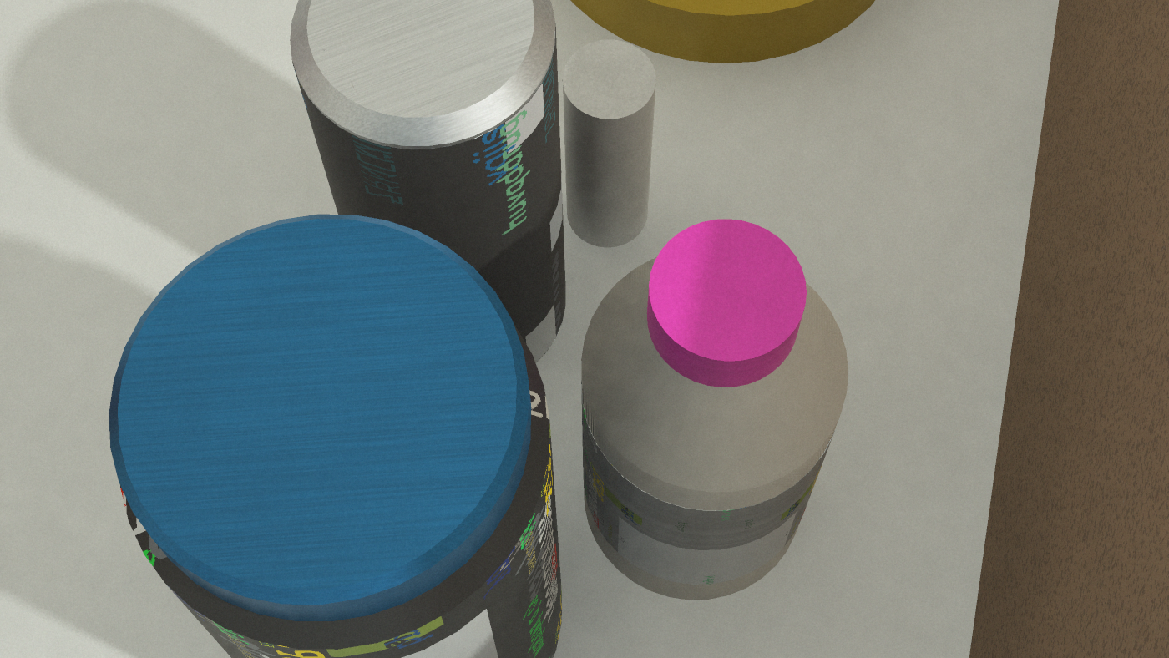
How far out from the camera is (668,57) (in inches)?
18.90

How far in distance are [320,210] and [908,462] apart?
0.574ft

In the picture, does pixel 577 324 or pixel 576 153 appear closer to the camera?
pixel 576 153

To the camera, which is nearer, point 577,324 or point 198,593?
point 198,593

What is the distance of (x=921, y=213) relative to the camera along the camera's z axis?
0.459 metres

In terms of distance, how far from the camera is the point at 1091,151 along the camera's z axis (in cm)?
38.5

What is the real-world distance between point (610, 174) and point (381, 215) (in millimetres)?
86

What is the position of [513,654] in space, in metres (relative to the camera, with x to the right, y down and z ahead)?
(-0.015, 0.068, 0.346)

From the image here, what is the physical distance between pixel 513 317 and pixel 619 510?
58 millimetres

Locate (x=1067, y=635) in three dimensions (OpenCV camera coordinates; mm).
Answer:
(90, 57, 308)

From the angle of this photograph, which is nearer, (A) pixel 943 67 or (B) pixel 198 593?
(B) pixel 198 593

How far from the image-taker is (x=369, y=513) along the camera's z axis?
270 mm

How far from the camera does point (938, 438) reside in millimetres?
431

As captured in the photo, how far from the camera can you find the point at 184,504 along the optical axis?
0.271 m

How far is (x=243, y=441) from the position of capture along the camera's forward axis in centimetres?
27.5

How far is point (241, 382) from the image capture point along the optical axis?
0.917 ft

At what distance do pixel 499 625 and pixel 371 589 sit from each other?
56mm
